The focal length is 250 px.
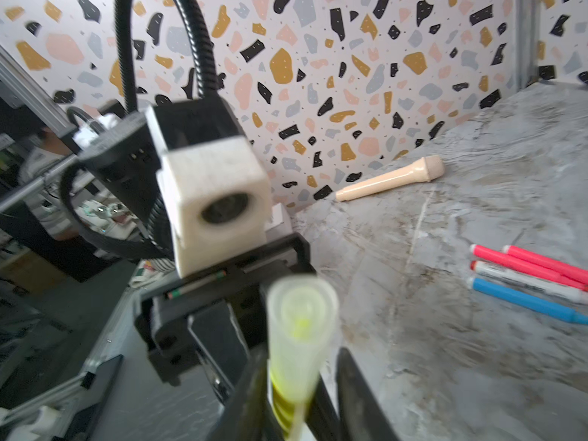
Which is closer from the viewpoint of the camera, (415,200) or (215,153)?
(215,153)

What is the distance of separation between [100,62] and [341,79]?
52.4cm

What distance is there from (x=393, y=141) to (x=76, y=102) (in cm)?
76.2

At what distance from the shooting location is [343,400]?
73 millimetres

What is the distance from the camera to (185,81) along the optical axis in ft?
1.890

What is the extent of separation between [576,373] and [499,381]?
0.065 m

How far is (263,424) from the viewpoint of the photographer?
8.7 cm

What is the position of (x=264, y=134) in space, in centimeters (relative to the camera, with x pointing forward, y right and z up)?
(65.0, -7.6, 20.6)

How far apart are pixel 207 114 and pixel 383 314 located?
1.201ft

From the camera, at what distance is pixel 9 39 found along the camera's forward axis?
506 millimetres

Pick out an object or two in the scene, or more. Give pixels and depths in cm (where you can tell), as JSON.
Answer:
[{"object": "white-barrelled pen", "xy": [532, 283], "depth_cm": 29.5}, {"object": "translucent pen cap", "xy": [302, 326]}]

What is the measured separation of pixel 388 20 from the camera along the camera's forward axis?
551 millimetres

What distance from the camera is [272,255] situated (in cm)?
15.1

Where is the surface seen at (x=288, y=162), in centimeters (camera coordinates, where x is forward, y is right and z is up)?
(69.1, -1.3, 14.9)

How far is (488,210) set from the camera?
40.5cm

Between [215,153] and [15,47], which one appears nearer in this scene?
[215,153]

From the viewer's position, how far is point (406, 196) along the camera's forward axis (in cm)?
52.5

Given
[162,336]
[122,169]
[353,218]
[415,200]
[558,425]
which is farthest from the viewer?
[353,218]
